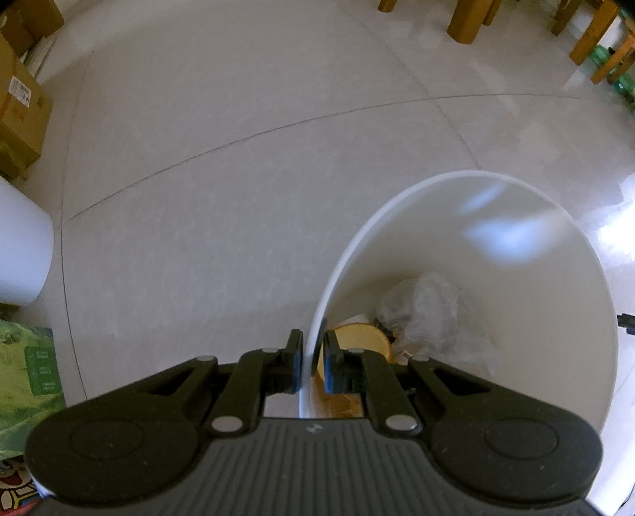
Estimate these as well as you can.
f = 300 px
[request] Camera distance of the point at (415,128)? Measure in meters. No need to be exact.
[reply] I'd say 0.49 m.
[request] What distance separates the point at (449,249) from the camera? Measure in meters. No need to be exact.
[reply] I'd estimate 0.25 m.
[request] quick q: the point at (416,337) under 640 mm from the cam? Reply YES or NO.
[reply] YES
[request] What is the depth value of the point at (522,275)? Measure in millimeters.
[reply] Roughly 218 mm from the viewpoint.
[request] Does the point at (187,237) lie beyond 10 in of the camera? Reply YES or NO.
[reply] YES
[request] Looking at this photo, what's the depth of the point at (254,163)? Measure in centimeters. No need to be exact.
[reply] The camera is 46 cm from the point at (254,163).
